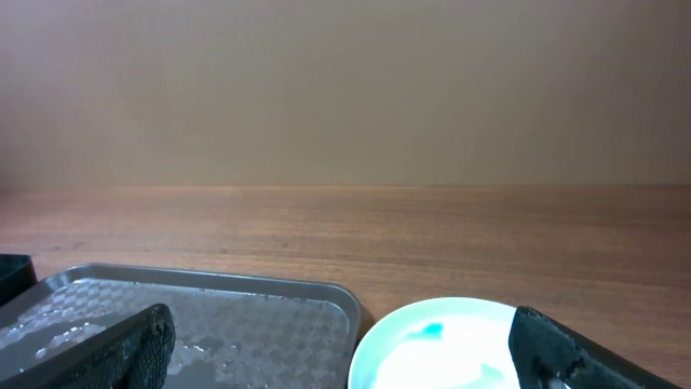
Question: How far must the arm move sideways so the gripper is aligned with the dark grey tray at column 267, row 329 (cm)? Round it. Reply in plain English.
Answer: The lateral shift required before the jaws line up with the dark grey tray at column 267, row 329 is 7 centimeters to the left.

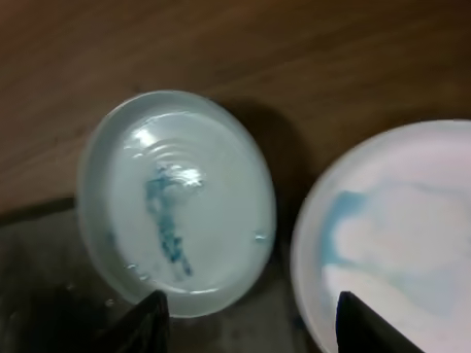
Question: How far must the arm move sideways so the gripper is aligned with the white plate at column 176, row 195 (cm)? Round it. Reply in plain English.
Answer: The lateral shift required before the jaws line up with the white plate at column 176, row 195 is 7 centimeters to the left.

